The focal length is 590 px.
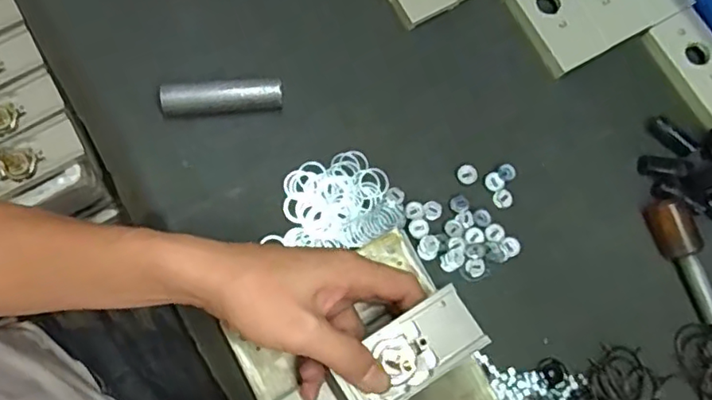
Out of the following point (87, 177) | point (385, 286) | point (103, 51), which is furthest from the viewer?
point (87, 177)

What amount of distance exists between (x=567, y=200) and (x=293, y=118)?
0.224 metres

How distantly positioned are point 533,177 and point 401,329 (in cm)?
18.3

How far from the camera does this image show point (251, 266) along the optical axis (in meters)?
0.338

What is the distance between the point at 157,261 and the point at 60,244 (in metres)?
0.068

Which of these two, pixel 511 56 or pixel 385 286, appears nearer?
pixel 385 286

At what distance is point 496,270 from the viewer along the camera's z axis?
46.2 cm

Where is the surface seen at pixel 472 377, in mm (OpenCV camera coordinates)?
(79, 123, 420)

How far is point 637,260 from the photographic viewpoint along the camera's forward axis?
0.479 m

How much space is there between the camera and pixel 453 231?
459 millimetres

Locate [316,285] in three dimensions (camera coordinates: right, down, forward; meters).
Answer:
(-0.024, 0.050, 0.342)

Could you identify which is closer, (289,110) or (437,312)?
(437,312)

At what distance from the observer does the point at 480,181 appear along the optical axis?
472 millimetres

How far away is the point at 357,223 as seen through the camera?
45.3 cm

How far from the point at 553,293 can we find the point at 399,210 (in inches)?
5.17

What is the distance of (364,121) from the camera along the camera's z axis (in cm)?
47.1

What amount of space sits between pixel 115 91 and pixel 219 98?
89 mm

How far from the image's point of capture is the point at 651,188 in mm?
491

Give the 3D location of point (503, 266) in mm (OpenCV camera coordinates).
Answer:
(111, 50, 463)

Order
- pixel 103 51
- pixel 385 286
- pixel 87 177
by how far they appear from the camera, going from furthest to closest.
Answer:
pixel 87 177, pixel 103 51, pixel 385 286

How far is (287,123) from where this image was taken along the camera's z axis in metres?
0.463

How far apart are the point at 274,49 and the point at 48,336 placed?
33.6cm

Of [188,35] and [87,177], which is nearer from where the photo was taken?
[188,35]
